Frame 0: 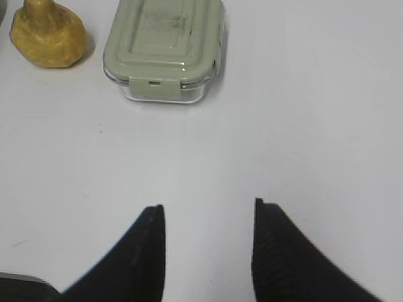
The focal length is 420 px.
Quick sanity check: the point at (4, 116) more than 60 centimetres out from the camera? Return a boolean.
false
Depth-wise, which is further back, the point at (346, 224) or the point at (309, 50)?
the point at (309, 50)
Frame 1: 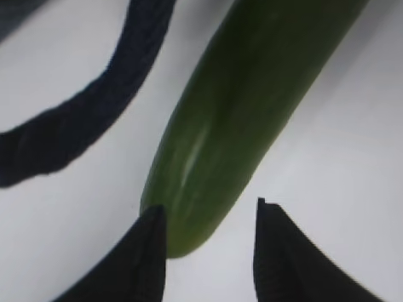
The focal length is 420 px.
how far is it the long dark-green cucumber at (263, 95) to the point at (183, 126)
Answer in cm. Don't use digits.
three centimetres
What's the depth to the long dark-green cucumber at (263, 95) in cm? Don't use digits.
fifteen centimetres
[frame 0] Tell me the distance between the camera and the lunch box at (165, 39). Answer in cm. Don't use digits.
thirty-nine centimetres
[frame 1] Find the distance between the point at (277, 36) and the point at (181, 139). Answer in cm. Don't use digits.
five centimetres
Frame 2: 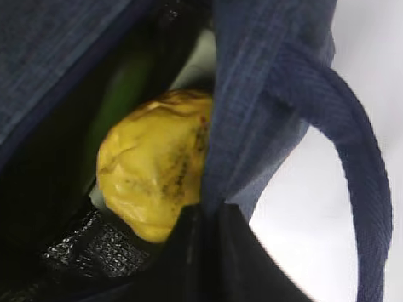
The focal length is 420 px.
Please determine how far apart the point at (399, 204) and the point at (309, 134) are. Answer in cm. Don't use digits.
eight centimetres
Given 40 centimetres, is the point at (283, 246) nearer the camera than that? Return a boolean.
true
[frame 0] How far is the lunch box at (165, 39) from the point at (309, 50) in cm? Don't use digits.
seventeen centimetres
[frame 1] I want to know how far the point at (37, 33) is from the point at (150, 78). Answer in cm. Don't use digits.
six centimetres
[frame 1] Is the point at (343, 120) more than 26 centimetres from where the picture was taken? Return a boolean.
false
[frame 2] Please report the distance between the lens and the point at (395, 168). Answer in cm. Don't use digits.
thirty-one centimetres
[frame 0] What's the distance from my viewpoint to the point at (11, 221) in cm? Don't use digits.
thirty-six centimetres
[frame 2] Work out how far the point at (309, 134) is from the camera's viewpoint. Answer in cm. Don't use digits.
thirty-two centimetres
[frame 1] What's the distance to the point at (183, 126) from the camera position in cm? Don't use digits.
seventeen centimetres
